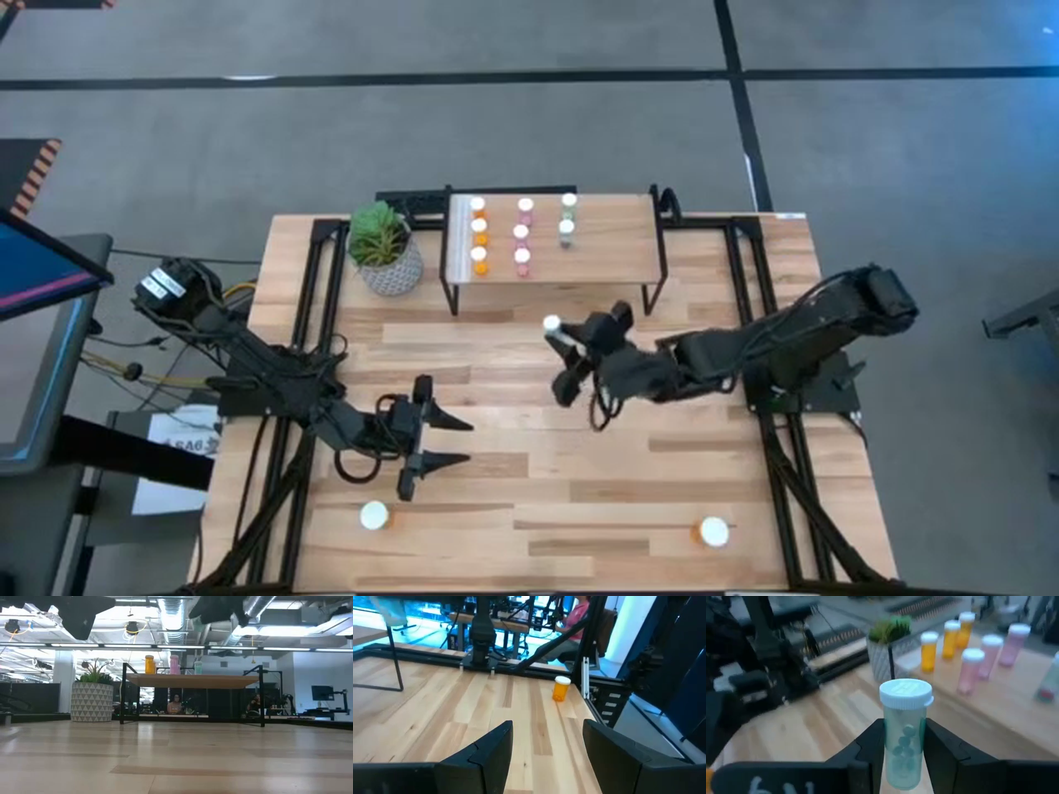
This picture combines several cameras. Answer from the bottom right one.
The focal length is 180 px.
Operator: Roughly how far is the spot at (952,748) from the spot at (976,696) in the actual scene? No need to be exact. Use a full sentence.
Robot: The actual distance between the spot at (952,748) and the spot at (976,696) is close to 217 millimeters.
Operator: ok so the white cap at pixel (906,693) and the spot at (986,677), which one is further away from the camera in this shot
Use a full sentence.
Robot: For the white cap at pixel (906,693) versus the spot at (986,677), the deeper object is the spot at (986,677).
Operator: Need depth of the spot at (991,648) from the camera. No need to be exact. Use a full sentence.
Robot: Looking through the camera, the spot at (991,648) is about 246 millimeters away.
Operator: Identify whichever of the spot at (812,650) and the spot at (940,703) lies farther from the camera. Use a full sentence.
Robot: Of the spot at (812,650) and the spot at (940,703), the camera is farther from the spot at (812,650).
